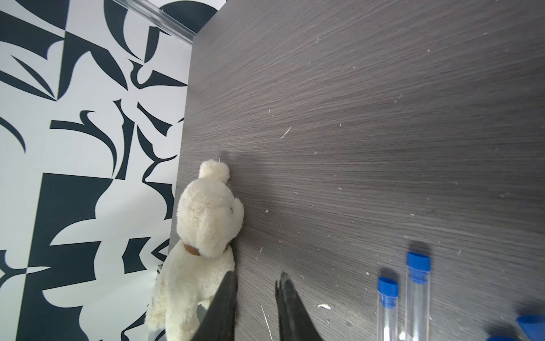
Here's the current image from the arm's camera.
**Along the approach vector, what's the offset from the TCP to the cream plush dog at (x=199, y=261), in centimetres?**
Approximately 14.0 centimetres

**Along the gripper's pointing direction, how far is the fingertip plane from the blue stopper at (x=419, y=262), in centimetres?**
Approximately 4.6 centimetres

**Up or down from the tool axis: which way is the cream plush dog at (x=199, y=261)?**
Down

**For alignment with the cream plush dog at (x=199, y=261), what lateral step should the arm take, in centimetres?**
9.8 centimetres to the left

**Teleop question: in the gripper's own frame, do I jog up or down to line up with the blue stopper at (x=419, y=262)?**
Down

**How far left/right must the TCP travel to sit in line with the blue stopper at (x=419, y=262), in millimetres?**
126 millimetres to the right

